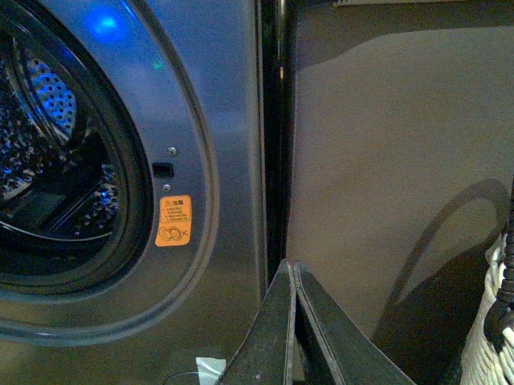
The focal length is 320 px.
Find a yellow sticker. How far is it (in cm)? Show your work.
Position in the image: (173, 233)
Edges: (159, 220), (191, 222)
Size in pixels = √((191 - 159)² + (222 - 220)²) = 32 px
True size ≈ 3.3 cm
Distance = focal length × true size / size in pixels = 320 × 3.3 / 32 = 33.0 cm
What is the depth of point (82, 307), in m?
0.40
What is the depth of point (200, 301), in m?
0.36
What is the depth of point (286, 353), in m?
0.06
